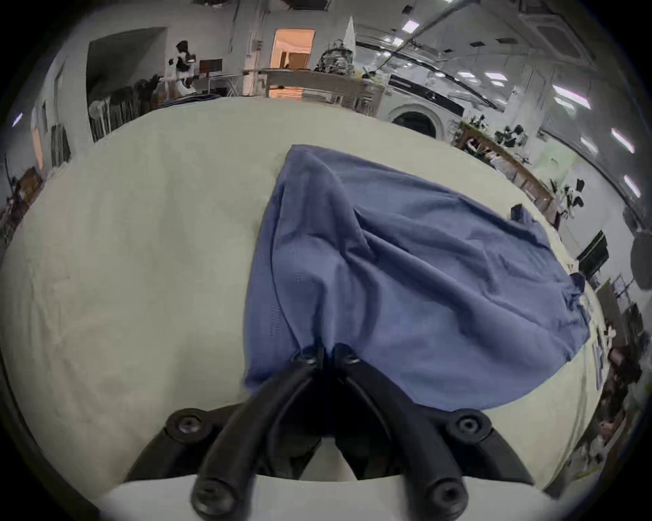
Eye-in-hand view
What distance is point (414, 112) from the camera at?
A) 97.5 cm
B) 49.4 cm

A

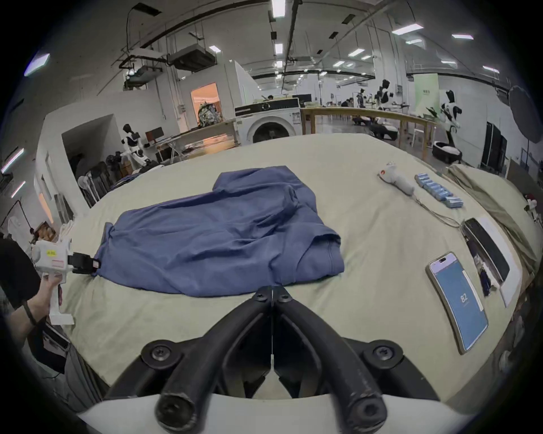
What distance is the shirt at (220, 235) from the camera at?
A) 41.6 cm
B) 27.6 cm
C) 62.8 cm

B

